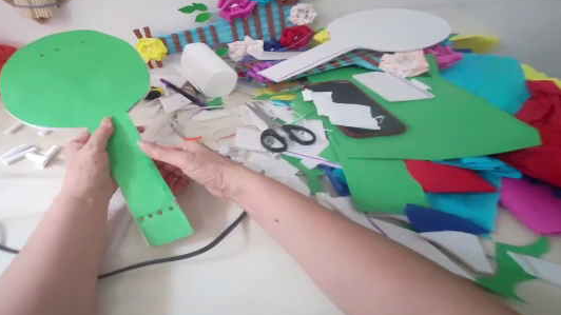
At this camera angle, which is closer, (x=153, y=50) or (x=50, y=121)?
(x=50, y=121)

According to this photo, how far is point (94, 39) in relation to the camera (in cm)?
36.8

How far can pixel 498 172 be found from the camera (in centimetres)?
46.7

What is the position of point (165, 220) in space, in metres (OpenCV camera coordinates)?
(-0.111, 0.085, 0.323)

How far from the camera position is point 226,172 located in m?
0.32

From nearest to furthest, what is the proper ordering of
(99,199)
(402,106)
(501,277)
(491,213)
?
(99,199), (501,277), (491,213), (402,106)

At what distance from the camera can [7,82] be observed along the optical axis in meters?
0.32

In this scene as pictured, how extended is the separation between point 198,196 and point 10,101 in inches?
10.76

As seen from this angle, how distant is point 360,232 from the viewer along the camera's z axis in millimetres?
302

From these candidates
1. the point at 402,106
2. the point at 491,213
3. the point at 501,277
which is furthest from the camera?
the point at 402,106

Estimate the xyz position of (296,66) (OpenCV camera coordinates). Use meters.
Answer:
(0.028, -0.212, 0.602)

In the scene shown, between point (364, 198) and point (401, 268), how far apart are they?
14.2 centimetres

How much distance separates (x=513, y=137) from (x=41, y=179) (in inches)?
23.04

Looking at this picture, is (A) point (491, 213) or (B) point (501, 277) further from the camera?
(A) point (491, 213)

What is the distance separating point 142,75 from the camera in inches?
14.36

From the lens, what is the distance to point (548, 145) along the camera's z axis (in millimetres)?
426

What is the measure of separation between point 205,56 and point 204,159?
392mm

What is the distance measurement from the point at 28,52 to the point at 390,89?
54.8 cm

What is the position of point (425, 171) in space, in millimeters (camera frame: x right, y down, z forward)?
(151, 17, 453)

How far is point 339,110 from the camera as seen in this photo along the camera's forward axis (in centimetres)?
52.2

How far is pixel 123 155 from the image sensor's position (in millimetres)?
330

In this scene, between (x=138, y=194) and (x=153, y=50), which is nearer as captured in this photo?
(x=138, y=194)

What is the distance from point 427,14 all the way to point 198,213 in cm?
66.1
